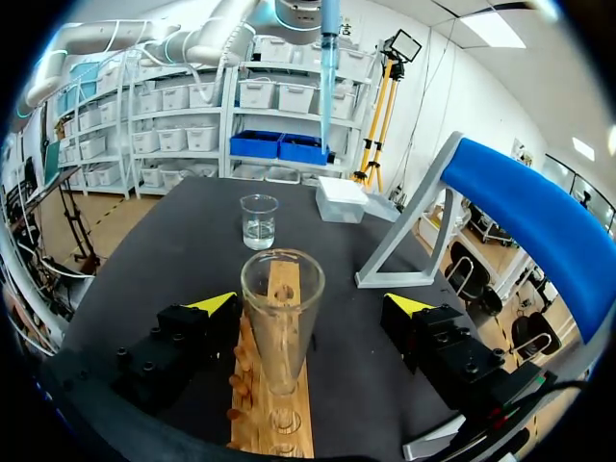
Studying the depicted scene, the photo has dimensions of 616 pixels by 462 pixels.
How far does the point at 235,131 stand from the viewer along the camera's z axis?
1.75 meters

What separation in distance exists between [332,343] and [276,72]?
213.4cm

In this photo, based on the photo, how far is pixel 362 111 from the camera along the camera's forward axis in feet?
5.65

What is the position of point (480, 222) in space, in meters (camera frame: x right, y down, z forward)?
(2.512, -0.031, 2.254)

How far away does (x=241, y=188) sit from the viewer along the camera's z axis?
56.3 cm

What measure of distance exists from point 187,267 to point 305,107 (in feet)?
4.93

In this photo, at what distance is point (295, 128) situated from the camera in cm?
202.3

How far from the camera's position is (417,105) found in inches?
75.02

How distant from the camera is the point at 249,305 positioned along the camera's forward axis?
63 mm

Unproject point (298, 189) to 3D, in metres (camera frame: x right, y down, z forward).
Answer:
(-0.041, -0.110, 0.615)

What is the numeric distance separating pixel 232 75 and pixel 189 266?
1654 mm

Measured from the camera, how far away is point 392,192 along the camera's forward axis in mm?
2487

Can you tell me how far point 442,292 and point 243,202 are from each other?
0.41m

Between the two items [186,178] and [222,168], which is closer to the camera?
[186,178]

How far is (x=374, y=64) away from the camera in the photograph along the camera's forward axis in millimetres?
1280

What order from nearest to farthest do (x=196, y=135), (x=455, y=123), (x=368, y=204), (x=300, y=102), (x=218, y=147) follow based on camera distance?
1. (x=368, y=204)
2. (x=300, y=102)
3. (x=196, y=135)
4. (x=218, y=147)
5. (x=455, y=123)

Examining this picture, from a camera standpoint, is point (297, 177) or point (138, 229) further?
point (297, 177)

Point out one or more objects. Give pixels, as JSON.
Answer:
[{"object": "clear test tube", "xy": [281, 328]}]
